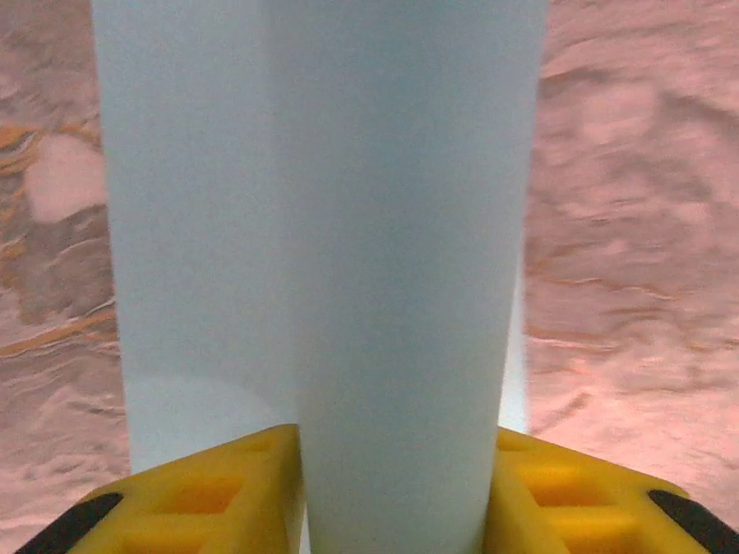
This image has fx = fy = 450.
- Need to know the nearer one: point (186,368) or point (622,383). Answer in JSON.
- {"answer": "point (186,368)"}
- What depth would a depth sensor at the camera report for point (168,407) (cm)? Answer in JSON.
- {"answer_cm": 11.4}
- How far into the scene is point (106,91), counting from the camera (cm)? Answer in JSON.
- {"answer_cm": 9.2}
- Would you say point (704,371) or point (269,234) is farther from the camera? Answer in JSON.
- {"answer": "point (704,371)"}
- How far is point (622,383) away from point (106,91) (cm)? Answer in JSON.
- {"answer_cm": 16.6}
